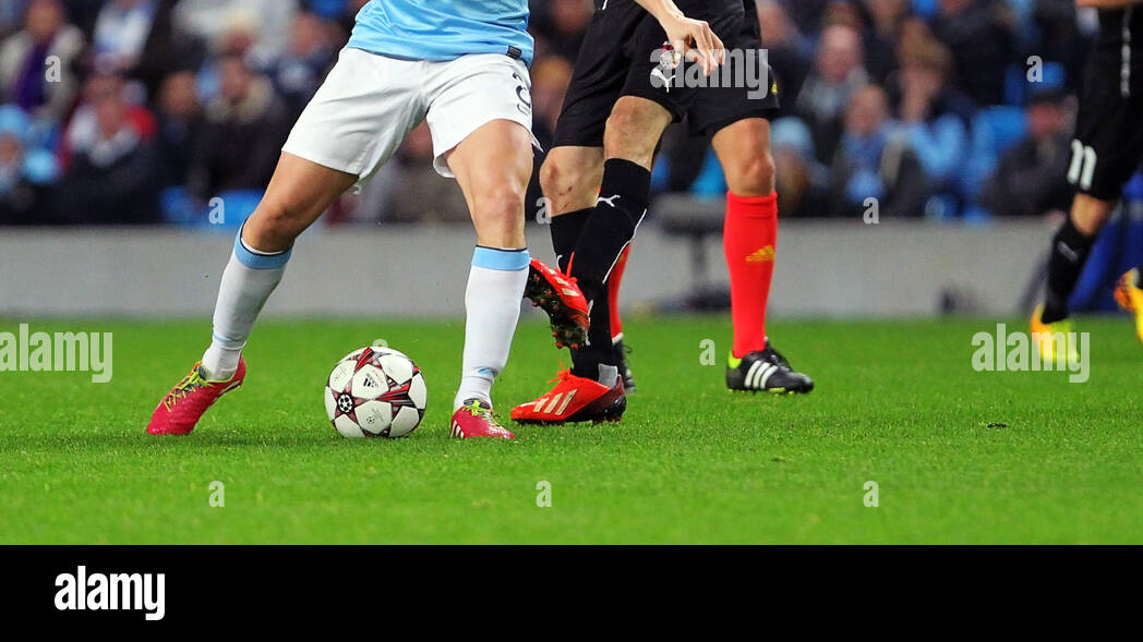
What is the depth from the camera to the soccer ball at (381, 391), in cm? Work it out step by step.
Edges: (324, 391), (427, 391)
True size parallel to the image plane ≈ 29.7 cm
Size in pixels = 427 − 324 = 103 px
Focal length ≈ 2040 px
Depth = focal length × true size / size in pixels = 2040 × 29.7 / 103 = 588.2 cm
